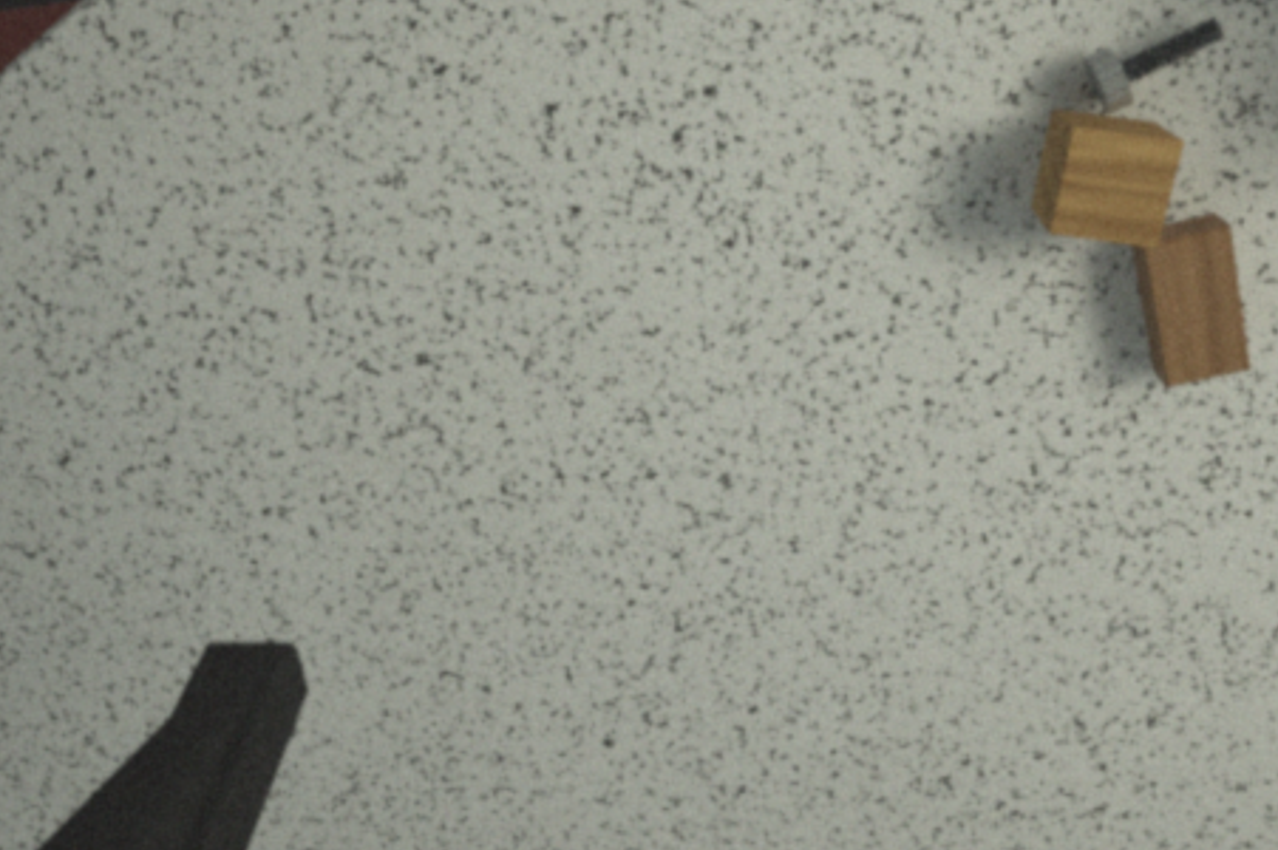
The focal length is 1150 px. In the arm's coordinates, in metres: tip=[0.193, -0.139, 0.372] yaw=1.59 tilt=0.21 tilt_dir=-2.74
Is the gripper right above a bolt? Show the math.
Bolt: pixel (1143, 63)
Going straight down, the gripper lands at: (812, 146)
Error right in the image ≈ 0.099 m
Error up in the image ≈ 0.029 m
Image right, in the arm's axes = (cos(yaw), sin(yaw)) = (cos(1.59), sin(1.59)) = (-0.019, 1.000)
Image up, in the arm's axes = (-sin(yaw), cos(yaw)) = (-1.000, -0.019)
Move = error right × image right + error up × image up = 0.099 × (-0.019, 1.000) + 0.029 × (-1.000, -0.019) = (-0.031, 0.098) m
Goal = tip + move = (0.193, -0.139) + (-0.031, 0.098) = (0.162, -0.041) m
Length of the move = √((-0.031)² + 0.098²) = 0.103 m
Lined up (within 0.02 m)? 0.103 ≥ 0.02, so no
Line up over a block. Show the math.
Block: pixel (1106, 177)
Going straight down, the gripper lands at: (812, 146)
Error right in the image ≈ 0.086 m
Error up in the image ≈ -0.001 m
Image right, in the arm's axes = (cos(yaw), sin(yaw)) = (cos(1.59), sin(1.59)) = (-0.019, 1.000)
Image up, in the arm's axes = (-sin(yaw), cos(yaw)) = (-1.000, -0.019)
Move = error right × image right + error up × image up = 0.086 × (-0.019, 1.000) + (-0.001) × (-1.000, -0.019) = (-0.001, 0.086) m
Goal = tip + move = (0.193, -0.139) + (-0.001, 0.086) = (0.192, -0.053) m
Length of the move = √((-0.001)² + 0.086²) = 0.086 m
Lined up to begin with (within 0.02 m)? 0.086 ≥ 0.02, so no
